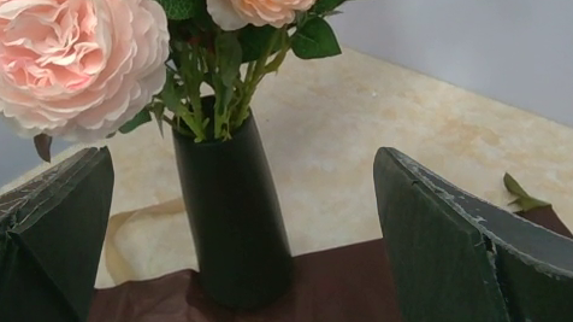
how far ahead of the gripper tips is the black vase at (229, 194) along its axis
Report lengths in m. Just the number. 0.139
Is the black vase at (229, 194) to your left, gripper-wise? Yep.
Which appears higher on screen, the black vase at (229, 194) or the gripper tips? The gripper tips.
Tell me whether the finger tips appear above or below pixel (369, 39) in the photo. Below.
